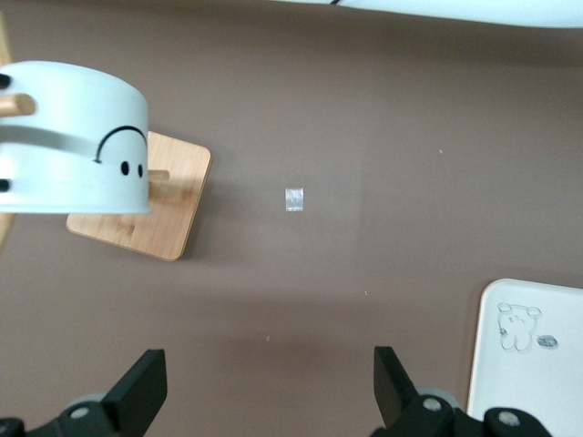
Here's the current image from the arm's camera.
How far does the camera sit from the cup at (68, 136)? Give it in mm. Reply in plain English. The cup at (68, 136) lies at roughly 203 millimetres from the camera.
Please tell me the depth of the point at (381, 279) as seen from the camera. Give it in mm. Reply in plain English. In this image, the depth of the point at (381, 279) is roughly 485 millimetres.
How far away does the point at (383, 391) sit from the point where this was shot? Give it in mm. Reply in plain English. In camera coordinates, the point at (383, 391) has a depth of 133 millimetres.
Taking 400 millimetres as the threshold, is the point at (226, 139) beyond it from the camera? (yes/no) Yes
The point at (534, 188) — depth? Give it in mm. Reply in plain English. The image puts the point at (534, 188) at a depth of 493 millimetres.
